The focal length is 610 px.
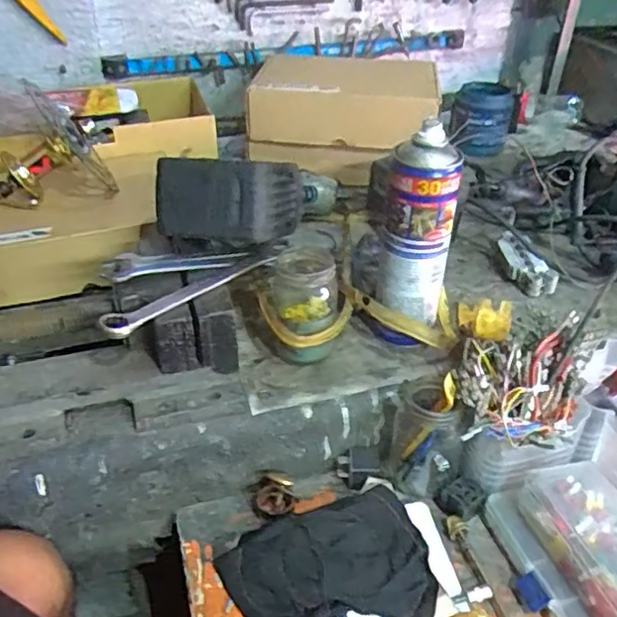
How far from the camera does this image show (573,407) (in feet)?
1.781

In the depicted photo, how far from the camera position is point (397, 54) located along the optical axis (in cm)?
109.9

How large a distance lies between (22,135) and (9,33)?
207mm

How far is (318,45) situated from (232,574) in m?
0.881

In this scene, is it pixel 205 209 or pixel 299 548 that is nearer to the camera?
pixel 299 548

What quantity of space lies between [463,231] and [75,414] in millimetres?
538

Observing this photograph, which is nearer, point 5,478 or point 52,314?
point 5,478

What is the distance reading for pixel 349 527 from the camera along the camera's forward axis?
0.518 metres

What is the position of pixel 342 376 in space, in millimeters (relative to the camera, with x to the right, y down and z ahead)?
(33, 66, 598)

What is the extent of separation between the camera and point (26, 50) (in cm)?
90.6

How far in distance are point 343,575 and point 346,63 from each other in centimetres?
81.0

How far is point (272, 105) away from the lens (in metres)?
0.888

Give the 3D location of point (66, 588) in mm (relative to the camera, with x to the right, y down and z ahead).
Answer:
(-195, 227, 495)

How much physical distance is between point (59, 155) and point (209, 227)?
0.259m

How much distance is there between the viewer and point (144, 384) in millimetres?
545

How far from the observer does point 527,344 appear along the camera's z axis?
1.890ft

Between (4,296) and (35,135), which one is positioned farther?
(35,135)

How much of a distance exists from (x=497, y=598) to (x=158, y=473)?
0.988ft

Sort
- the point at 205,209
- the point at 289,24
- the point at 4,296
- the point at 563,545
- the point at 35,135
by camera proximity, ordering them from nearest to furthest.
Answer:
the point at 563,545
the point at 205,209
the point at 4,296
the point at 35,135
the point at 289,24

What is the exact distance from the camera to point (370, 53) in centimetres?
108.4

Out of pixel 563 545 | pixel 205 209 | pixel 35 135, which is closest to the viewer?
pixel 563 545

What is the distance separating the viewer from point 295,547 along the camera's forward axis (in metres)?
0.493

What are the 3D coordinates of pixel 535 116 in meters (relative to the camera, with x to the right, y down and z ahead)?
(0.436, -0.370, 1.179)
